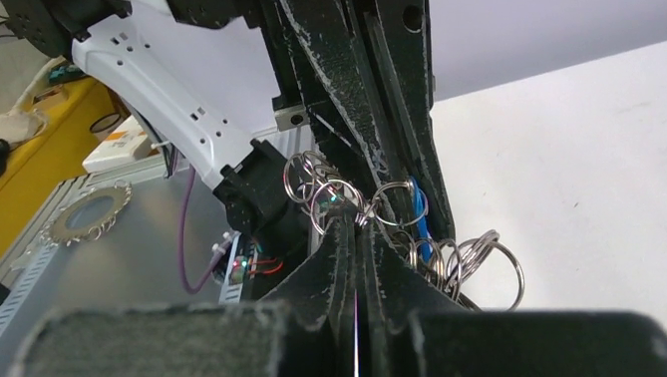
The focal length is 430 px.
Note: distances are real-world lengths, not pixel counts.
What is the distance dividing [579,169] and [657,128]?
0.120m

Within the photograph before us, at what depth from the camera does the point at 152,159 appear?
0.890m

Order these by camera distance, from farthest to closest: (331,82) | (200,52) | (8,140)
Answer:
(8,140) > (200,52) > (331,82)

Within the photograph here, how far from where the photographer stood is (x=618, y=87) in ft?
1.946

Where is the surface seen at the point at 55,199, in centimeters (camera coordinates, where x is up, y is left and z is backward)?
(-2.2, 54.6, -88.0)

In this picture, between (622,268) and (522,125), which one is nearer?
(622,268)

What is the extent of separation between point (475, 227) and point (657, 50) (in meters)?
0.448

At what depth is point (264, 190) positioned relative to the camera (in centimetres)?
49.0

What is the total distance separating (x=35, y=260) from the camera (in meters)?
0.738

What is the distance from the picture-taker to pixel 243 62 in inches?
29.24

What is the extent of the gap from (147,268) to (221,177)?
24.7 centimetres

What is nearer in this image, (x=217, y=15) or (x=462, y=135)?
(x=217, y=15)

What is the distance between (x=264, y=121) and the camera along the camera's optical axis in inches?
32.13

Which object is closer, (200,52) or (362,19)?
(362,19)

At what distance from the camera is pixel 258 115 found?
2.651ft

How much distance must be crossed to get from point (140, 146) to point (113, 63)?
90.5cm

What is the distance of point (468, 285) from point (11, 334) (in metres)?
0.615

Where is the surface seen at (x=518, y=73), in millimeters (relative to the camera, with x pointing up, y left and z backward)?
(204, -329, -734)

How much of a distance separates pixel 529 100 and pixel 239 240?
1.562 ft

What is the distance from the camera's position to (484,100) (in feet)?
2.209

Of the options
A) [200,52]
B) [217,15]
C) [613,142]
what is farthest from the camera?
[200,52]

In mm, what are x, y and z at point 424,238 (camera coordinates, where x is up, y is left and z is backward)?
(-17, -32, -148)

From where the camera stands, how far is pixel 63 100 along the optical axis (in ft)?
8.806
